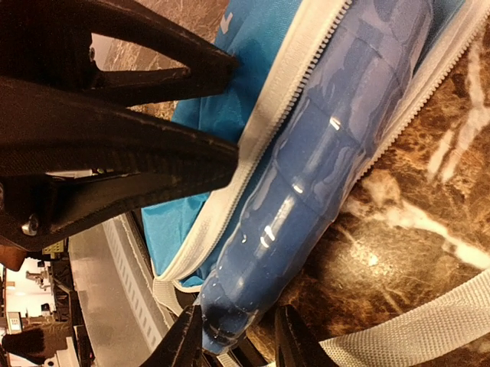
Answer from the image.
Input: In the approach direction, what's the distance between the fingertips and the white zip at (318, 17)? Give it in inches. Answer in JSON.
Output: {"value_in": 0.4}
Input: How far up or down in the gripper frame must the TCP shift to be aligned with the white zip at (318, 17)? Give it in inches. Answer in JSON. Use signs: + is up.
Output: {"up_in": 4.0}
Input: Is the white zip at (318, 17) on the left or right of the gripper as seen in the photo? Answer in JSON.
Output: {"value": "right"}
